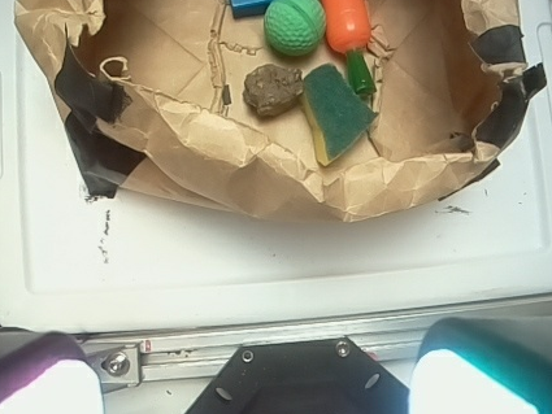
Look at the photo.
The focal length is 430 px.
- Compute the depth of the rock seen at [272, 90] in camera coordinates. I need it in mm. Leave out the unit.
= 273
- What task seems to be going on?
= Picking or placing objects in a paper bag
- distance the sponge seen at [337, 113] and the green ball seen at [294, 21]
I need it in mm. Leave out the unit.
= 65
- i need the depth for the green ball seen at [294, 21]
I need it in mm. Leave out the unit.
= 271
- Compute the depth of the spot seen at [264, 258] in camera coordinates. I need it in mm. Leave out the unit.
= 274
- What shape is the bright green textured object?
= It is round like a ball.
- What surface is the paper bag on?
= It is on a smooth white surface with some dark marks.
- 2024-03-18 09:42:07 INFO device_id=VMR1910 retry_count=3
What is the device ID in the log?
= VMR1910
